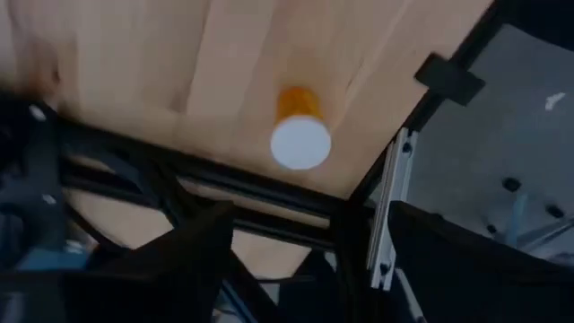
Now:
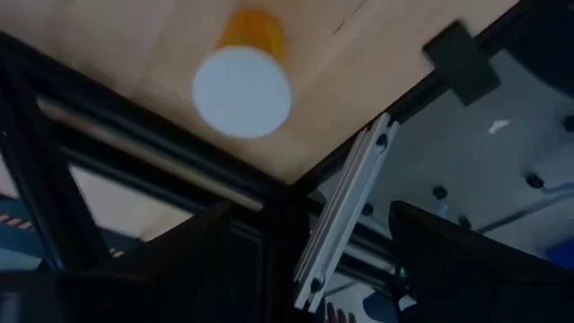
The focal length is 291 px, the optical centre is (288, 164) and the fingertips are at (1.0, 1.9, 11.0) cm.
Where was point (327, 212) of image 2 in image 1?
[378, 213]
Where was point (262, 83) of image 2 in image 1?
[310, 134]
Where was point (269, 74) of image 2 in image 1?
[311, 129]
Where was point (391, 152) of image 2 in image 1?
[419, 155]
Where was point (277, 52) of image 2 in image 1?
[314, 111]
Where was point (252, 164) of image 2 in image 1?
[314, 189]
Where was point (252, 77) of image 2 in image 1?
[303, 132]
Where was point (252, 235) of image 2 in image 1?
[328, 247]
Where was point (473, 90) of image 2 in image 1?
[465, 94]
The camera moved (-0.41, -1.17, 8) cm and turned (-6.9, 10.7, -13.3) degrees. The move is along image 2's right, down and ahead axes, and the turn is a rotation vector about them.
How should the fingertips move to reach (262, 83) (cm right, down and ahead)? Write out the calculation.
In image 1: (310, 134)
Lens distortion: small
Without the rotation = (310, 134) rotated by (6.9, -10.7, 13.3) degrees = (266, 98)
Parallax in y = 98 - 83 = 15 px
Pixels from centre = 98 - 164 = -66 px
Depth = (focal length · move down - pixels from centre · move ahead) / parallax = (291 · (-1.17) - (-66) · 8) / 15 = (-340.47 - (-528)) / 15 = 187.53 / 15 = 12.5 cm
Right of the camera = (x - centre x) · depth / focal length = (262 - 288) · 12.5 / 291 = -1.1 cm
Down from the camera = (y - centre y) · depth / focal length = (83 - 164) · 12.5 / 291 = -3.5 cm
From the fingertips = (right, down, depth) - fingertips = (-1.1, -3.5, 12.5) - (1.0, 1.9, 11.0) = (-2.1, -5.4, 1.5) cm
Between the fingers? no
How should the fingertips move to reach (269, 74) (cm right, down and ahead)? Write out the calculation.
In image 1: (311, 129)
Lens distortion: small
Without the rotation = (311, 129) rotated by (6.9, -10.7, 13.3) degrees = (269, 93)
Parallax in y = 93 - 74 = 19 px
Pixels from centre = 93 - 164 = -71 px
Depth = (focal length · move down - pixels from centre · move ahead) / parallax = (291 · (-1.17) - (-71) · 8) / 19 = (-340.47 - (-568)) / 19 = 227.53 / 19 = 12.0 cm
Right of the camera = (x - centre x) · depth / focal length = (269 - 288) · 12.0 / 291 = -0.8 cm
Down from the camera = (y - centre y) · depth / focal length = (74 - 164) · 12.0 / 291 = -3.7 cm
From the fingertips = (right, down, depth) - fingertips = (-0.8, -3.7, 12.0) - (1.0, 1.9, 11.0) = (-1.8, -5.6, 1.0) cm
Between the fingers? no
